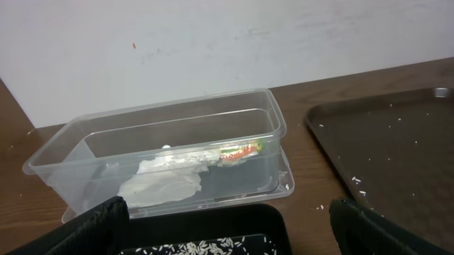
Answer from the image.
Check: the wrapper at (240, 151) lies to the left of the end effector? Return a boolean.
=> False
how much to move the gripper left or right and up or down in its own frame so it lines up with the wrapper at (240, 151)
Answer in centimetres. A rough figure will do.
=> The in-plane displacement from the gripper axis to the wrapper at (240, 151) amounts to 1 cm to the right and 7 cm down.
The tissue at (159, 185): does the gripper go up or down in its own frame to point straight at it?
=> In the gripper's frame, pointing straight at the tissue at (159, 185) requires the gripper to move down.
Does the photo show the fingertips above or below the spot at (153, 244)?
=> The fingertips appear above the spot at (153, 244) in the photo.
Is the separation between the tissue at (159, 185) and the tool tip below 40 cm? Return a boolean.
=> True
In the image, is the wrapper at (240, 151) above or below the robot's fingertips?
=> The wrapper at (240, 151) appears above the robot's fingertips in the image.
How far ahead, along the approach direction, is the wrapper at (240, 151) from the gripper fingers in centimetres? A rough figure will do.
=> In the gripper's forward direction, the gap from the tips to the wrapper at (240, 151) measures 16 cm.
